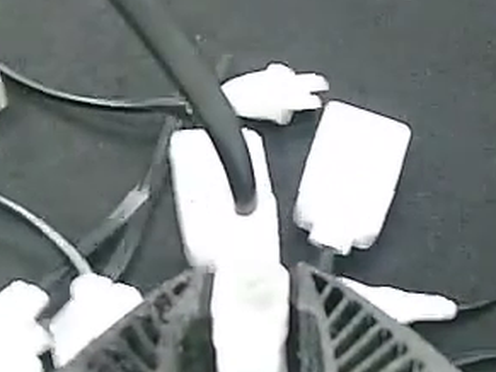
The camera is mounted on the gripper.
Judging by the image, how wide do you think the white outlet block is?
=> around 0.035m
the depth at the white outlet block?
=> around 0.281m
